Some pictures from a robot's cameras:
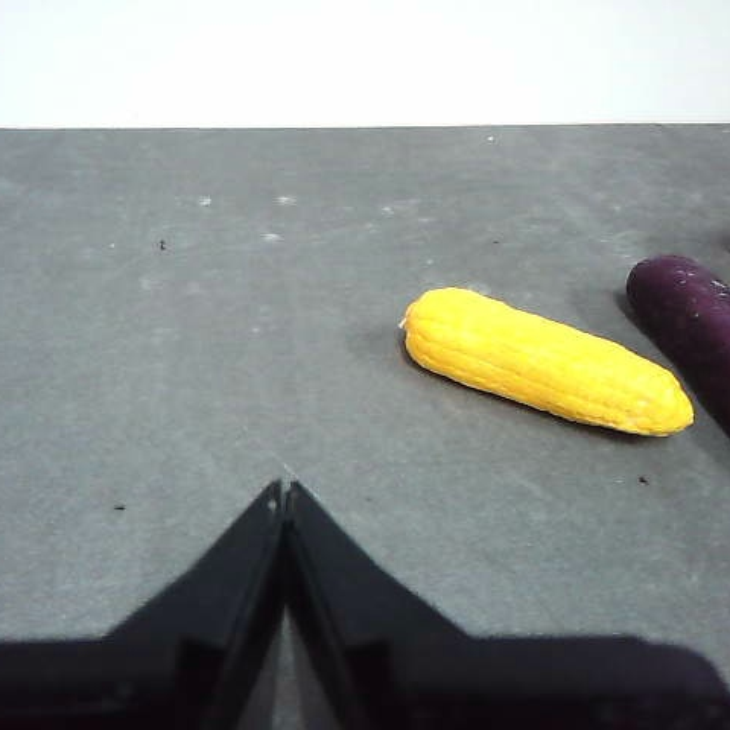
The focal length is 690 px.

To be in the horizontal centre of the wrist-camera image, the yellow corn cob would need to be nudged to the left.
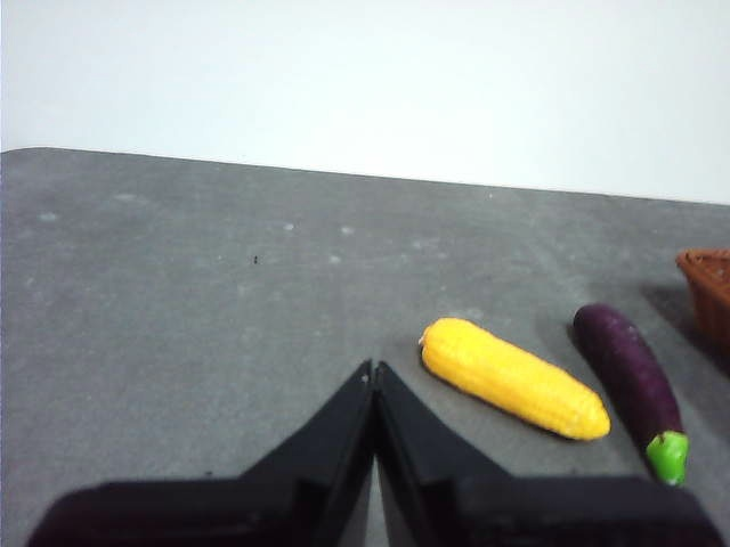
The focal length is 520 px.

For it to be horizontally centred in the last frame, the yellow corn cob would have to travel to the left.
